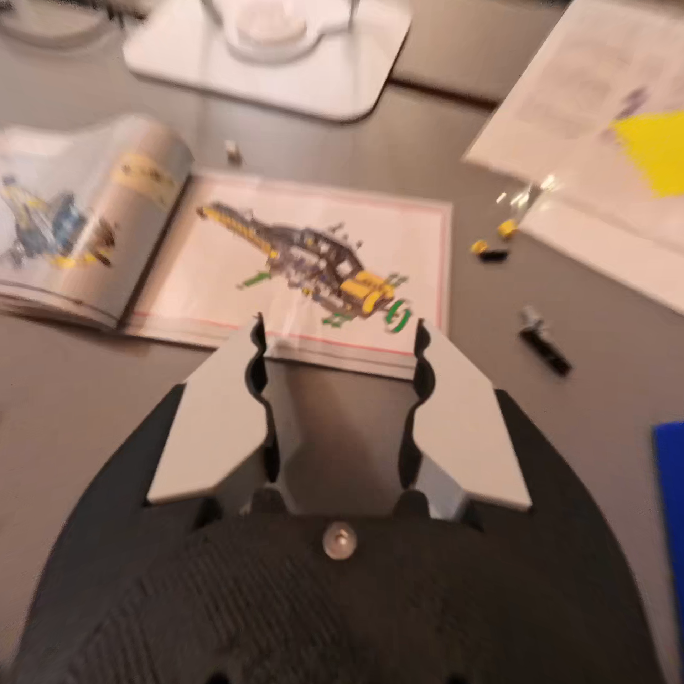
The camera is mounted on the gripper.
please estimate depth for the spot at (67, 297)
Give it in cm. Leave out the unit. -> 14.3
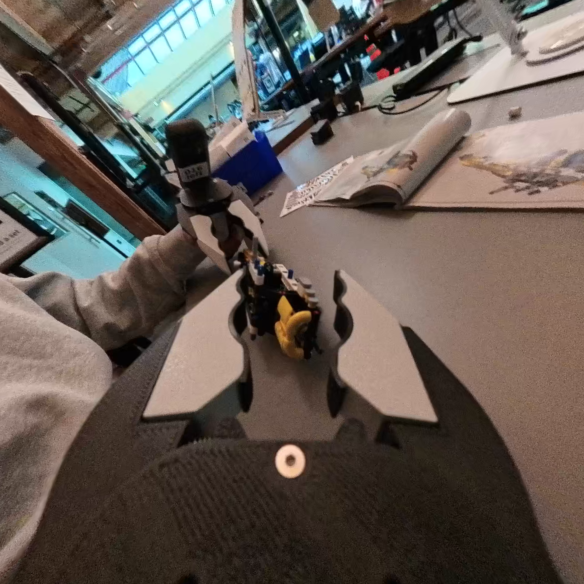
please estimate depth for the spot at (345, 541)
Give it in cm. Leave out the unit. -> 4.0
